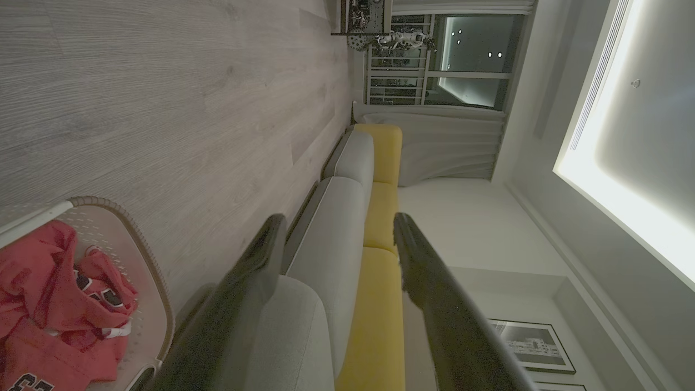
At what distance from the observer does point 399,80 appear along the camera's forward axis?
3.673 m

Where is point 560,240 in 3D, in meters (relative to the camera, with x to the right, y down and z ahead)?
(2.310, 0.492, 2.903)

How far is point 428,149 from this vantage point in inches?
145.71

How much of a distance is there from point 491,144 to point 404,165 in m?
1.250

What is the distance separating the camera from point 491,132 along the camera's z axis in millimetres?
3665

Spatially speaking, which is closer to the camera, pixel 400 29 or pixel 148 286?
pixel 148 286

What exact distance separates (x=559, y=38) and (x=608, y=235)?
231.7cm

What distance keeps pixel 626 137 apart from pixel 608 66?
0.744 meters

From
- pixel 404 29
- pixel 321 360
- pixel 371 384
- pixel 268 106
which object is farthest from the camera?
pixel 404 29

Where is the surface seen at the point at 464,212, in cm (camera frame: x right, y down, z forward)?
(140.9, 20.3, 329.5)

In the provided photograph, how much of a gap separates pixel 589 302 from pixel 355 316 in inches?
82.54

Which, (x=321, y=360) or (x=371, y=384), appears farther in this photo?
(x=371, y=384)

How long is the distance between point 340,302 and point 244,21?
3.470 feet

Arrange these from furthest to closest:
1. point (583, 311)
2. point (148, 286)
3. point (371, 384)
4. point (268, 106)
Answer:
point (583, 311) > point (371, 384) > point (268, 106) > point (148, 286)

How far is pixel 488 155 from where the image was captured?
3.792 metres

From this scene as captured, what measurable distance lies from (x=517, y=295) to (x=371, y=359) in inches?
73.91

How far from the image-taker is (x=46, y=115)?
0.360 meters

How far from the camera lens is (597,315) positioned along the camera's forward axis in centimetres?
213.9

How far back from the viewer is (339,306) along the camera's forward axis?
3.499 ft

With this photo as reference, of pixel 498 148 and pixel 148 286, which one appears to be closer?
pixel 148 286

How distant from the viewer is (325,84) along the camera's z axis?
2001mm

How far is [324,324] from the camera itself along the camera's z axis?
73.1cm

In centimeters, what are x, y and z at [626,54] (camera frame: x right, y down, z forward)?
(271.6, -137.5, 245.7)
